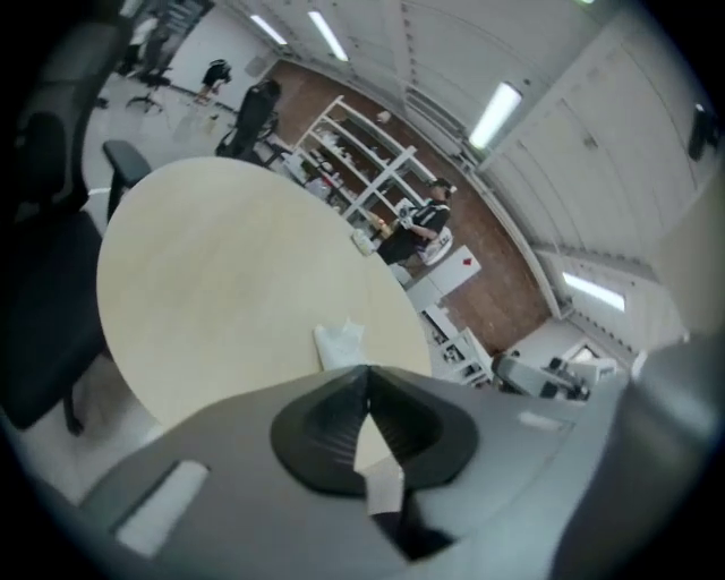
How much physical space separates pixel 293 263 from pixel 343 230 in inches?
17.07

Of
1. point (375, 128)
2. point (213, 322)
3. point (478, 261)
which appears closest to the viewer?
point (213, 322)

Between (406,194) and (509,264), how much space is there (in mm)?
2398

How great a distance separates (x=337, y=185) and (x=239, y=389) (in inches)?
121.84

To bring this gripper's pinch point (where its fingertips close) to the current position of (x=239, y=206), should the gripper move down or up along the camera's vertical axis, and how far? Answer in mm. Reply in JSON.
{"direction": "up", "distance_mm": 218}

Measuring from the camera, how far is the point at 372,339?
35.8cm

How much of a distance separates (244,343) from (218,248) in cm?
15.5

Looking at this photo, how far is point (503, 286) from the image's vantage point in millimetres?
2873

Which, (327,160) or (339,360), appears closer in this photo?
(339,360)

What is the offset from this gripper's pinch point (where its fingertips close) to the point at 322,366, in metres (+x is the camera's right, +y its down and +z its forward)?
(-0.069, 0.065, 0.114)

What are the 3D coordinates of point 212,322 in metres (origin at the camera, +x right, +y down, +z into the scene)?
(-0.170, 0.044, 0.150)

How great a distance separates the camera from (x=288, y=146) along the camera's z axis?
3082 millimetres

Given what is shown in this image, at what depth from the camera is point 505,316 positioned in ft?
9.871

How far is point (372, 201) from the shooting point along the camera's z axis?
2949mm

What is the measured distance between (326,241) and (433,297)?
2583 mm

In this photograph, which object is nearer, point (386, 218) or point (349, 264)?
point (349, 264)

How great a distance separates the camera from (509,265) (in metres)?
2.745

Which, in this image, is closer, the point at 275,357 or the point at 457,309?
the point at 275,357

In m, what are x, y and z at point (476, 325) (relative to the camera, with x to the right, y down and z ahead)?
(2.366, 0.919, 3.228)

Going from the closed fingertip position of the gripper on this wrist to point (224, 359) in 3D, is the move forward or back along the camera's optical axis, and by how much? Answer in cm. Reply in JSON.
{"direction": "forward", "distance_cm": 2.8}

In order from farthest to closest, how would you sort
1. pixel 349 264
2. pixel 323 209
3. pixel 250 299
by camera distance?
pixel 323 209 > pixel 349 264 > pixel 250 299

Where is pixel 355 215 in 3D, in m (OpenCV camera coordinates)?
(-0.188, -1.204, 2.939)

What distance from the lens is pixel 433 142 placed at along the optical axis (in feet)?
7.981

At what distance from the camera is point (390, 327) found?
0.452 metres

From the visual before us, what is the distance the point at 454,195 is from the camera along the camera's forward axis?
268.7 cm

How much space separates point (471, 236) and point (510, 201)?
95.5cm

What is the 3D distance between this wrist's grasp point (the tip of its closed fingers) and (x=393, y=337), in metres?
0.340
